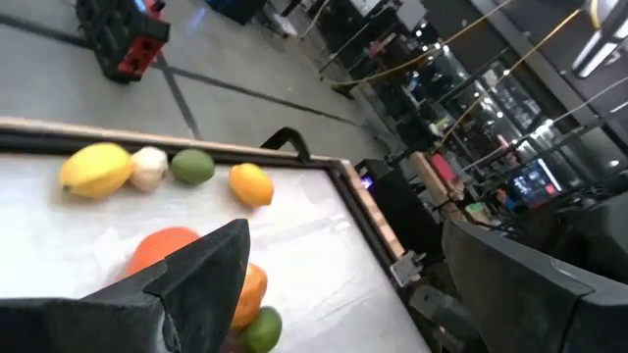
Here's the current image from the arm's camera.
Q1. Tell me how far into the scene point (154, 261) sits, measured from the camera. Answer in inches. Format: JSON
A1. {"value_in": 10.7}

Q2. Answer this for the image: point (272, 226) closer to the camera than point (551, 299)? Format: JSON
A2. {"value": false}

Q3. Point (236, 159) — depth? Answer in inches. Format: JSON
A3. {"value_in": 20.9}

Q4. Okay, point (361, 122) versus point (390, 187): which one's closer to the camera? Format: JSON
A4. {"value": "point (390, 187)"}

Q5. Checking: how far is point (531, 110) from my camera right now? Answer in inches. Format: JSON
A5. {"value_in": 146.9}

